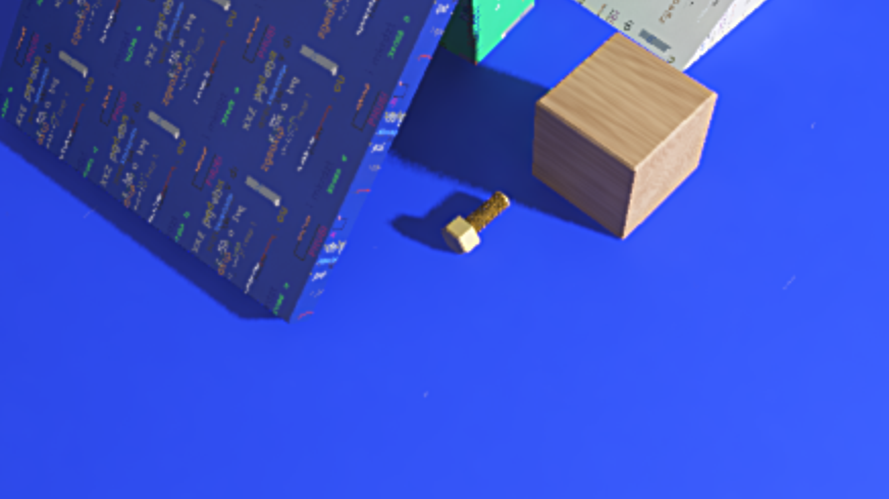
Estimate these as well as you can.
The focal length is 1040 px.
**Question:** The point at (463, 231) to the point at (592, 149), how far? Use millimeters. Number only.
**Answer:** 58

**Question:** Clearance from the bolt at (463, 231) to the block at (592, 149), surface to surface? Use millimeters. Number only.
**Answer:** 19

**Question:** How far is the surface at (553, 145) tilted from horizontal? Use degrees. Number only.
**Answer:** 90

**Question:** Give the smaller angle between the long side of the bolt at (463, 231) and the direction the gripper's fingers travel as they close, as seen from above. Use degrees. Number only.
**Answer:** 45

